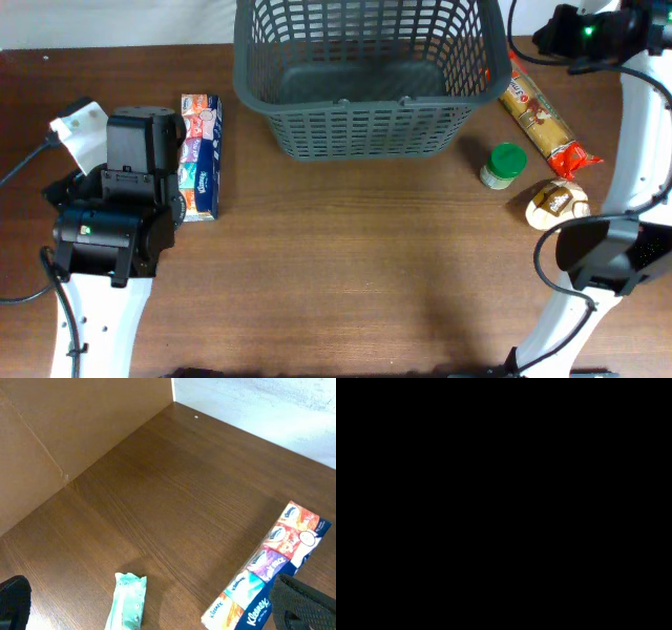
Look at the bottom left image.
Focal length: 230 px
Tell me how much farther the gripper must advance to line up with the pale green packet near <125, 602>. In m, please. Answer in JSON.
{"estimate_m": 0.207}
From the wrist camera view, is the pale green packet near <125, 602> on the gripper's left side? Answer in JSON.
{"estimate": true}
